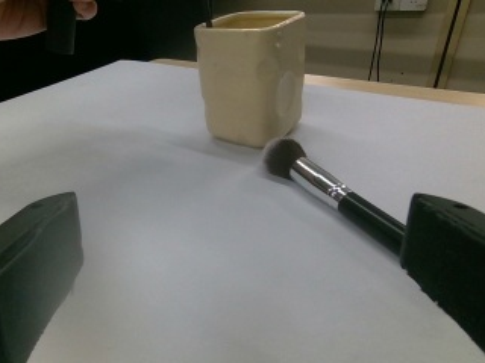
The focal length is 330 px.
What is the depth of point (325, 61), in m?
1.471
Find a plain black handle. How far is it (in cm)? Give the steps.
Pixel: (362, 214)
Edge pixels: (367, 231), (383, 210)
Apparent span = √((383 - 367)² + (231 - 210)²) = 26 px
True span ≈ 1.6 cm
Distance = focal length · true span / apparent span = 330 · 1.6 / 26 = 20.3 cm
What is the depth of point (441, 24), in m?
1.171
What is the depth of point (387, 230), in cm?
19.5
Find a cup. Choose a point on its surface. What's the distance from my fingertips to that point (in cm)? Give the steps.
Where the fingertips would meet: pixel (236, 200), depth ≈ 11.2 cm
Cup: pixel (252, 43), depth ≈ 25.8 cm
Forward = object depth - fingertip depth = 25.8 - 11.2 = 14.6 cm
Right of the fingertips ≈ 2.4 cm
Down from the fingertips ≈ -11.5 cm
Total distance = √(forward² + right² + down²) = √(14.6² + 2.4² + (-11.5)²) = 18.7 cm
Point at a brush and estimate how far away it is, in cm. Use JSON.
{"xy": [290, 165], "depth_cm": 25.9}
